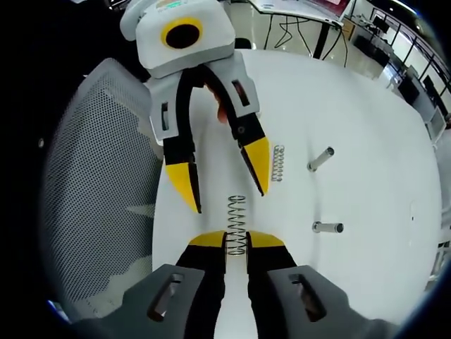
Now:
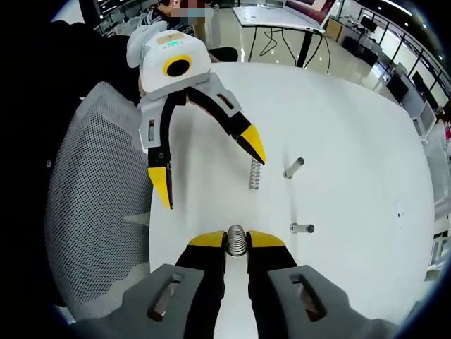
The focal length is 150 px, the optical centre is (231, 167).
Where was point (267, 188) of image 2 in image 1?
[290, 181]
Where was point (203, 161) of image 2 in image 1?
[219, 147]
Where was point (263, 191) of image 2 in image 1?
[286, 184]
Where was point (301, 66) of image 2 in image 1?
[318, 58]
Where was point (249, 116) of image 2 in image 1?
[269, 102]
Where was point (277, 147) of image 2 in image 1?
[301, 136]
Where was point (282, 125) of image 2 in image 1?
[304, 114]
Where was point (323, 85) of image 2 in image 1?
[342, 79]
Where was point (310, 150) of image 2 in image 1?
[334, 143]
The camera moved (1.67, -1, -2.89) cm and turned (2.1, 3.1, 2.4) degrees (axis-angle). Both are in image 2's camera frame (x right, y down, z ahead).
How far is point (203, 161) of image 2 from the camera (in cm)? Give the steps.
Match in image 1: (219, 147)
Lens distortion: small
Without the rotation = (219, 147) rotated by (-2.1, -3.1, -2.4) degrees = (210, 153)
Parallax in y = 153 − 161 = -8 px, too small to triangulate
Depth by eye ≈ 25.4 cm
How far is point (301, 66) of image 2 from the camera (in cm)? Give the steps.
Match in image 1: (318, 58)
Lens distortion: too large to triangulate
Depth by eye ≈ 56.0 cm
